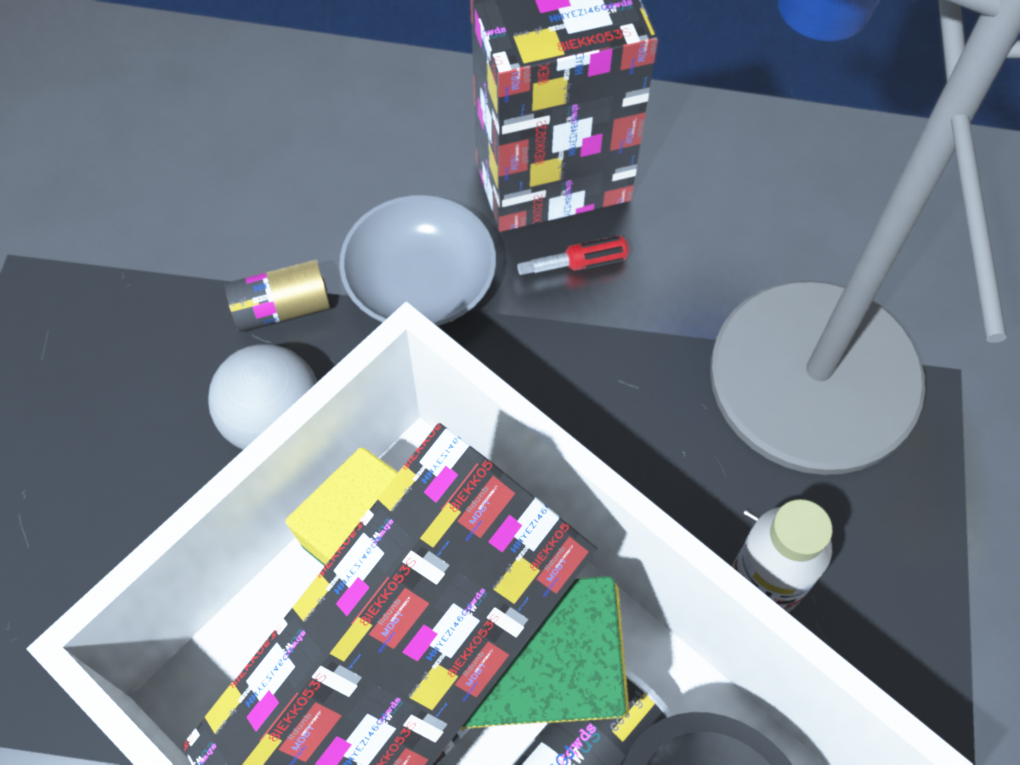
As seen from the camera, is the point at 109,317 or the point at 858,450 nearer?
the point at 858,450

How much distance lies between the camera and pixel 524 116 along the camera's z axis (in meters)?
0.72

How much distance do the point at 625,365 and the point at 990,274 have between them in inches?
12.49

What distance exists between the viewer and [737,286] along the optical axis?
0.81 m

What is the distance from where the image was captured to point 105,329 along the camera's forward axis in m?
0.79

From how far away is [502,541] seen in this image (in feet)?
1.73

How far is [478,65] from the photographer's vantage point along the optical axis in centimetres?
73.7

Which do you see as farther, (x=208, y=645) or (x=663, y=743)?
(x=208, y=645)

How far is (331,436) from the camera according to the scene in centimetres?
66.7

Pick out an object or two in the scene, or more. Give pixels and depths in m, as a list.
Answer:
- screwdriver (582, 256): 0.798 m
- bowl (417, 259): 0.808 m

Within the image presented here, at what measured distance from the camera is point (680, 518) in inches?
28.77

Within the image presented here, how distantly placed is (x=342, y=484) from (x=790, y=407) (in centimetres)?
28.7

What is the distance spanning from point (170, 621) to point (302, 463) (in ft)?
0.37

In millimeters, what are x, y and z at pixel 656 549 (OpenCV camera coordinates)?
(76, 86, 616)

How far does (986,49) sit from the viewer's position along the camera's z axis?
0.49 meters

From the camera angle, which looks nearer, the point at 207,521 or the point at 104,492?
the point at 207,521

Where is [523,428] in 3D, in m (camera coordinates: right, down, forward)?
(0.007, 0.024, 0.632)

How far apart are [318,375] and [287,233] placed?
0.12 metres
